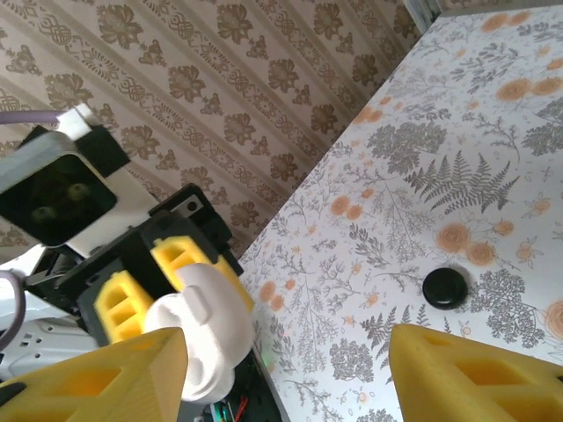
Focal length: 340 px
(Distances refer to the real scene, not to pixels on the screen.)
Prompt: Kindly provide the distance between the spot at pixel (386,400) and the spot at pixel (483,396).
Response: 0.383 m

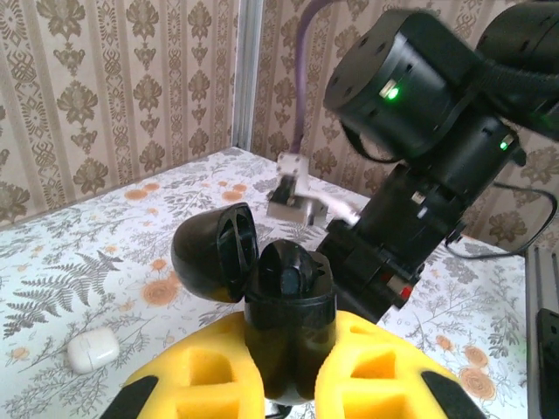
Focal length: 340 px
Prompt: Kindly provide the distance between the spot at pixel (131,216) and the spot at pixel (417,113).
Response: 0.523 m

